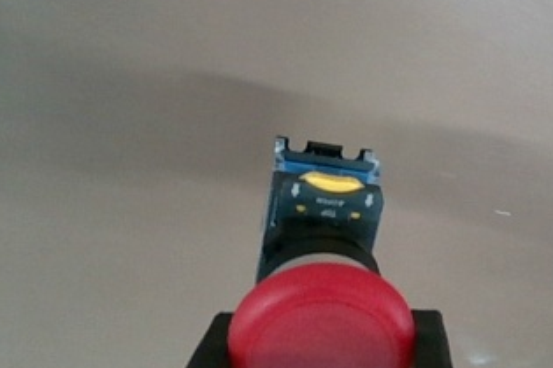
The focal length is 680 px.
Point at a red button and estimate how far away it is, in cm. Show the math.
Location: (320, 335)
Opposite edges: (229, 345), (411, 345)
Apparent size = 411 - 229 = 182 px
Physical size: about 3.7 cm
Distance = focal length * physical size / apparent size = 680 * 3.7 / 182 = 13.8 cm
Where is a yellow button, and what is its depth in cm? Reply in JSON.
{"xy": [327, 183], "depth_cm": 16.9}
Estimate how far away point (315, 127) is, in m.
0.27
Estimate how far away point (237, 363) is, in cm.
13.8
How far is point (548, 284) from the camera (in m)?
0.29
